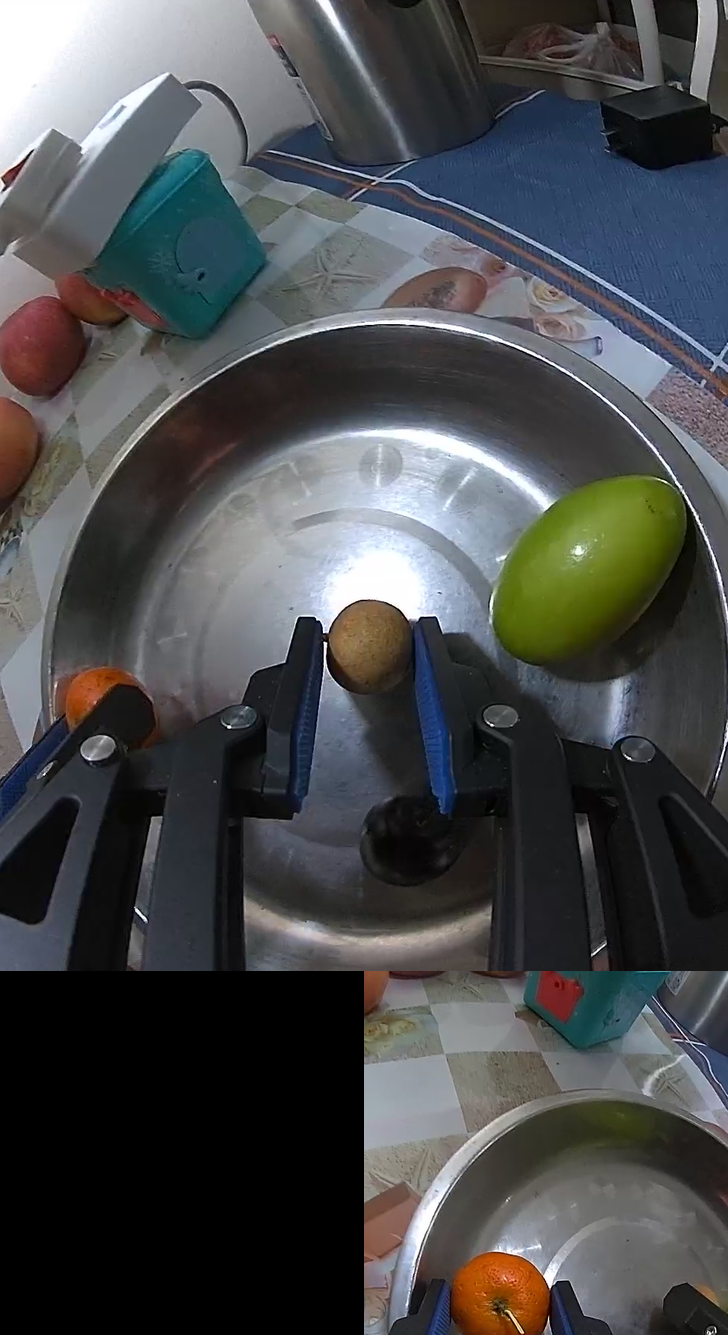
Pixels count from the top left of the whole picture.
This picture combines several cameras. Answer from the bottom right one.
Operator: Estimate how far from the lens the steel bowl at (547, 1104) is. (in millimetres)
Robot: I'd estimate 162 millimetres.
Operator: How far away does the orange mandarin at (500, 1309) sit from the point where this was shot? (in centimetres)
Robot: 10.0 centimetres.
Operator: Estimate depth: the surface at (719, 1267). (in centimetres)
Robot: Estimated at 18.2 centimetres.
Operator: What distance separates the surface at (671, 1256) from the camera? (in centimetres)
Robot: Roughly 17.6 centimetres.
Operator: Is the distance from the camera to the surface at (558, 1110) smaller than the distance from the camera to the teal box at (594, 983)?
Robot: yes
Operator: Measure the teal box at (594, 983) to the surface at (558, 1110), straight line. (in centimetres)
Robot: approx 9.6 centimetres
